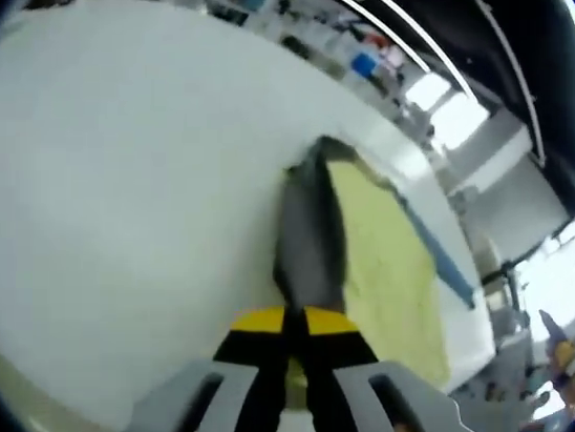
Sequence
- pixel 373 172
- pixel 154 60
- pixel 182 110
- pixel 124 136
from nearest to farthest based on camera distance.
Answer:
pixel 124 136
pixel 182 110
pixel 154 60
pixel 373 172

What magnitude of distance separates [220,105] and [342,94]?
677 millimetres

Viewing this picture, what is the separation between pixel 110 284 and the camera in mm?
123

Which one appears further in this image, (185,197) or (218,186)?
(218,186)

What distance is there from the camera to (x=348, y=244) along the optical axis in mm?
280

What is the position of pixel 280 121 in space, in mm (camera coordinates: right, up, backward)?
(-13, 171, -381)

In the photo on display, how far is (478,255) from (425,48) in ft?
21.948

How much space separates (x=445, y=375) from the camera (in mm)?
235

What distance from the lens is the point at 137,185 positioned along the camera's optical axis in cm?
17.7

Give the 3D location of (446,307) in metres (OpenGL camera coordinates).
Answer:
(0.335, -0.195, -0.355)

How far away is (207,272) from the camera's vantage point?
0.175 metres

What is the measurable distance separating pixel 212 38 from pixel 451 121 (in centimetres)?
673.4

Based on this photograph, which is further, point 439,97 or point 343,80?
point 439,97

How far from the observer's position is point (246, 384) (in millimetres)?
58

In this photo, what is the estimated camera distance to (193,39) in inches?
16.77

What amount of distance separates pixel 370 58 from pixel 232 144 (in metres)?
2.530

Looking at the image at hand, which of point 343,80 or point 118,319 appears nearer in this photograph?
point 118,319

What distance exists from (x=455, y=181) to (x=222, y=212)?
4622 millimetres

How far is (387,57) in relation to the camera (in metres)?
3.719

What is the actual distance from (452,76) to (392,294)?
316.50 inches

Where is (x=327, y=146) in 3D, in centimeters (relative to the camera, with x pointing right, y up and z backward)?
(7.1, 12.2, -37.8)

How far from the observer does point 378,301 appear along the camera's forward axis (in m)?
0.256

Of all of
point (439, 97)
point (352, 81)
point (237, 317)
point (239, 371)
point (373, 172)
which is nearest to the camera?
point (239, 371)
